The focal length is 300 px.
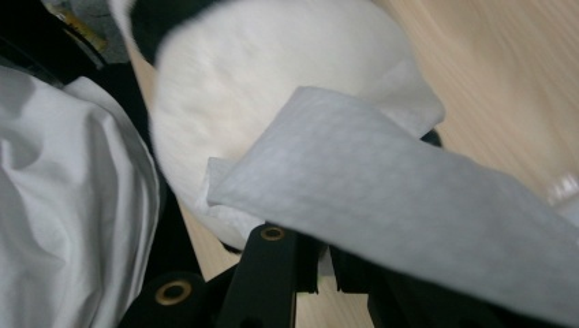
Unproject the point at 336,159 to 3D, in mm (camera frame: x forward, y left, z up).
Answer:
(82, -13, 1)

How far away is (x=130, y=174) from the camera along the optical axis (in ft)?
0.99

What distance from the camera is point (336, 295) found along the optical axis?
186 millimetres

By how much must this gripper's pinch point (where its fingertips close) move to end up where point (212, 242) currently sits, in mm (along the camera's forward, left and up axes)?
(97, 63, -49)

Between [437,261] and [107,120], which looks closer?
[437,261]

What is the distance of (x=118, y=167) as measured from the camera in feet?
0.99

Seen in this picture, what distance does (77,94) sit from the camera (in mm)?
347

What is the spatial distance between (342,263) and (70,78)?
572 mm

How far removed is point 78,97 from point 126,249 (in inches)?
7.49

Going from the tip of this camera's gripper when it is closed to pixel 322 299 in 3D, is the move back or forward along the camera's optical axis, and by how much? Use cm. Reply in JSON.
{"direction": "forward", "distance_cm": 7.4}

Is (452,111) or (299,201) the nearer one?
(299,201)

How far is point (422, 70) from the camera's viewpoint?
209 millimetres

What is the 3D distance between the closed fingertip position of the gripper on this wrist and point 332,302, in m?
0.11

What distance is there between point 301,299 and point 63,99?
31.6 centimetres

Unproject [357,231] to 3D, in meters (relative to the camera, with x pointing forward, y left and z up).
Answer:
(0.074, -0.017, -0.017)

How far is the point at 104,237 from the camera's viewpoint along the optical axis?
28.1 centimetres

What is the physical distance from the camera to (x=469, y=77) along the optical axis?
201 mm

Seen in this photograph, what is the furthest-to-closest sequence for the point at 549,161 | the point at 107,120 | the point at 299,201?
the point at 107,120
the point at 549,161
the point at 299,201

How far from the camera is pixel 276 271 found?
61 mm

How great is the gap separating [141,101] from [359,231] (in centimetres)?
35.1

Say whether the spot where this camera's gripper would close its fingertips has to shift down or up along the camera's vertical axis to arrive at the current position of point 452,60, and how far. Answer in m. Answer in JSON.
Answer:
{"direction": "up", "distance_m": 0.078}

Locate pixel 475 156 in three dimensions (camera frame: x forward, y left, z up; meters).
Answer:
(0.189, -0.120, 0.005)

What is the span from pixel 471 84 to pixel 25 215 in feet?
1.22

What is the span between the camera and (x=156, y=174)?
12.87 inches

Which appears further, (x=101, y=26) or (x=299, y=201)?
(x=101, y=26)

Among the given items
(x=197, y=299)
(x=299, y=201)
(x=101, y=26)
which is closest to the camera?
(x=197, y=299)

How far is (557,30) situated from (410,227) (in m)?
0.22
